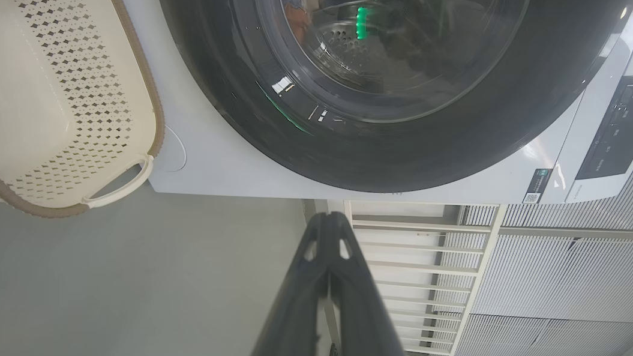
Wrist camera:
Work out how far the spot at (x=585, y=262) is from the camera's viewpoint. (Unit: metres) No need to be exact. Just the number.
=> 1.51
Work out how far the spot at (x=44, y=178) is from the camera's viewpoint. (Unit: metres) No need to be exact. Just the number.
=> 0.38
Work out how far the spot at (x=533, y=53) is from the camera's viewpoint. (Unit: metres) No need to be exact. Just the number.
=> 0.28
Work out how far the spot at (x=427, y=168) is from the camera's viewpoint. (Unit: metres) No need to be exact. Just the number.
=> 0.36
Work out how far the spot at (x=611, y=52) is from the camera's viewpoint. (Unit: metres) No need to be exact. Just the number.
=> 0.26
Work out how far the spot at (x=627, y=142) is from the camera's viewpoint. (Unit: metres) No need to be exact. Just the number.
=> 0.33
